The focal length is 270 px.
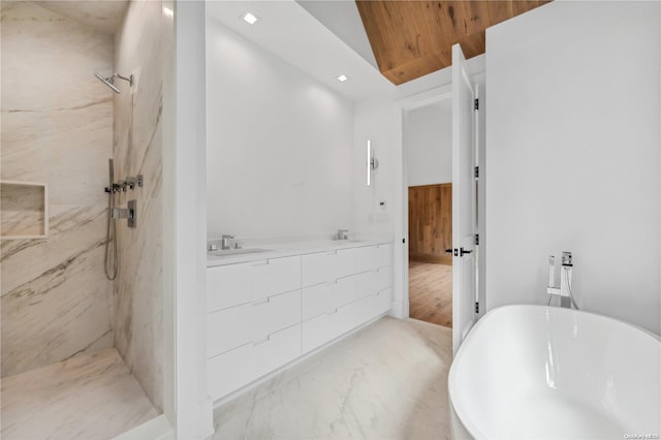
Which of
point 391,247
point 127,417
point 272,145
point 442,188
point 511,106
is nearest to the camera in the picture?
point 127,417

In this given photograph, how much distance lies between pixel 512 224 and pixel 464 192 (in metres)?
0.45

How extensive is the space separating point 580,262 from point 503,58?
1602 mm

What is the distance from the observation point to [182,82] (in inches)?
47.4

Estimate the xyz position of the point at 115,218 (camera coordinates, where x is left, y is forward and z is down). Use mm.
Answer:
(1679, 2070, -12)

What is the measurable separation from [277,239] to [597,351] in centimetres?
230

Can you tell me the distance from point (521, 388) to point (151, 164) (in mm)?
2425

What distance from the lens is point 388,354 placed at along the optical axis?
214 cm

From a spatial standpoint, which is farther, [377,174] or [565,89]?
[377,174]

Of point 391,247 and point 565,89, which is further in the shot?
point 391,247

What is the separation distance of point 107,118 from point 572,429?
11.9ft

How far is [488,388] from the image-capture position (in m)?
1.25

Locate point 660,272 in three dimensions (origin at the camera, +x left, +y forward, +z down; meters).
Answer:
(-1.89, 1.52, 0.30)

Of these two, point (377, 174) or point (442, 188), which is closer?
point (377, 174)

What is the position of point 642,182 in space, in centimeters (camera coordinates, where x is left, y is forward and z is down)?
(-184, 157, -22)

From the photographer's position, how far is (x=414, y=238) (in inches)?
265

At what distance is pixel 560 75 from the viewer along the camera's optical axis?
1.85 m

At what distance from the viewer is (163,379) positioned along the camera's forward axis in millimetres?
1299

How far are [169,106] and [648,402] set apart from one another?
2549 mm

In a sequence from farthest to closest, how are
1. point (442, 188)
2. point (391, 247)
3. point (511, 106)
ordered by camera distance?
point (442, 188)
point (391, 247)
point (511, 106)

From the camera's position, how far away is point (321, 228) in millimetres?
2973

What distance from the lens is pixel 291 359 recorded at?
6.12 feet

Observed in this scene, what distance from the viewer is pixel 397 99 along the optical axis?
9.93ft
